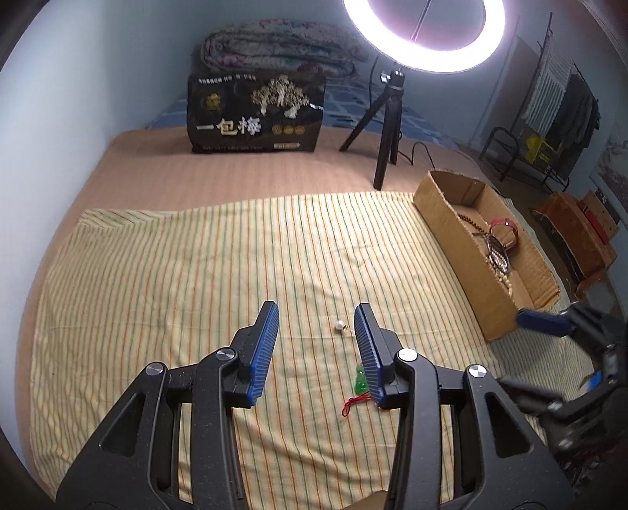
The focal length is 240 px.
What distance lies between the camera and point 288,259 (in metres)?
0.259

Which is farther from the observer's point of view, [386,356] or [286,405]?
[286,405]

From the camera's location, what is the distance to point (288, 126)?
373 millimetres

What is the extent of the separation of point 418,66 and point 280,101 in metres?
0.231

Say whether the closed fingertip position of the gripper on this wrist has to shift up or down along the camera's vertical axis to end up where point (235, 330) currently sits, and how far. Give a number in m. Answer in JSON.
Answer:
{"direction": "down", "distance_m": 0.039}

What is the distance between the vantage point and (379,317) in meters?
0.229

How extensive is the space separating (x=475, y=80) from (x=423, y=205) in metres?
1.953

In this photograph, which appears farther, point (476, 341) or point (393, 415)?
point (476, 341)

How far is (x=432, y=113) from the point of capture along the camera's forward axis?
60.83 inches

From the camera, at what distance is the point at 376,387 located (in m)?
0.067

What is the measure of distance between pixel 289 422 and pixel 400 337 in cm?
13.2

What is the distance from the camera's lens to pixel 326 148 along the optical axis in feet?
1.490

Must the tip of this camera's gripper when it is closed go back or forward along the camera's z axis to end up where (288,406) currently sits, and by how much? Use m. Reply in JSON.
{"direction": "forward", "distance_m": 0.033}

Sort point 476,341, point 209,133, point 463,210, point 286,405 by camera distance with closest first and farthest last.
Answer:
point 286,405
point 476,341
point 209,133
point 463,210

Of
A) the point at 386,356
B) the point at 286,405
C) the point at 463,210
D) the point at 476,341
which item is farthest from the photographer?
the point at 463,210

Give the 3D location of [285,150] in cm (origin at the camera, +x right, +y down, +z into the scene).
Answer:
(-5.2, -17.5, 41.0)

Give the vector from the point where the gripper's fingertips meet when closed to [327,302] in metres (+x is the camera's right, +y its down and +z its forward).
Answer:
(0.013, 0.019, 0.101)

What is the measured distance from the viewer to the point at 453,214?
262 millimetres

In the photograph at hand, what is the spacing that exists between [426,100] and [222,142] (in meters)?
1.762

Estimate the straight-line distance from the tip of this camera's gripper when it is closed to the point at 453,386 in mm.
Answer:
85

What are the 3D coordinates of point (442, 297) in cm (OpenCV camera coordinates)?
(15.1, 6.0, 25.4)

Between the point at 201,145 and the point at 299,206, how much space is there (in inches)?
8.81

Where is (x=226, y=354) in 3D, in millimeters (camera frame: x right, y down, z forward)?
(-31, 37, 75)

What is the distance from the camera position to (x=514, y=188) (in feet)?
4.600

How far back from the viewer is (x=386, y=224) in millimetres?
321

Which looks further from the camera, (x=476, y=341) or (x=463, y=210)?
(x=463, y=210)

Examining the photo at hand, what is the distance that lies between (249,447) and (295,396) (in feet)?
0.198
